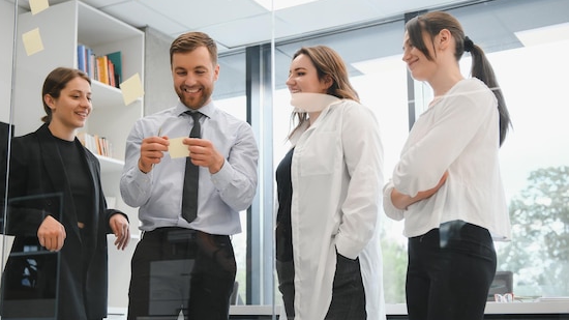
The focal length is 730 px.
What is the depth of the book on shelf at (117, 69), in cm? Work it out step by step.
Opposite edges: (109, 53), (118, 87)
Physical size ≈ 13.9 cm
Size in pixels = √((118 - 109)² + (87 - 53)²) = 35 px
Distance from the camera = focal length × physical size / size in pixels = 730 × 13.9 / 35 = 289.9 cm
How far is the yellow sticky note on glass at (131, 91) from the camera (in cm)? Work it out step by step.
Opposite edges: (128, 78), (136, 101)
Physical size ≈ 9.3 cm
Size in pixels = √((136 - 128)² + (101 - 78)²) = 24 px
Distance from the camera = focal length × physical size / size in pixels = 730 × 9.3 / 24 = 282.9 cm
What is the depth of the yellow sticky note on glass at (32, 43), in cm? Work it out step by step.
Opposite edges: (29, 30), (36, 53)
Physical size ≈ 10.1 cm
Size in pixels = √((36 - 29)² + (53 - 30)²) = 24 px
Distance from the camera = focal length × physical size / size in pixels = 730 × 10.1 / 24 = 307.2 cm
